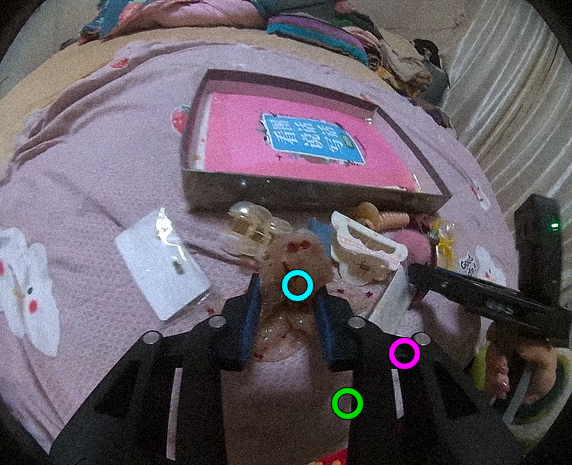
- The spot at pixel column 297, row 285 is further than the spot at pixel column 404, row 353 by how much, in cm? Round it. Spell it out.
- Five centimetres
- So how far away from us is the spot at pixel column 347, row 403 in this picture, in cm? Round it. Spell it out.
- Eleven centimetres
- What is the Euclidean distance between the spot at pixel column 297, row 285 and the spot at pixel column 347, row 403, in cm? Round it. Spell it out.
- Nine centimetres
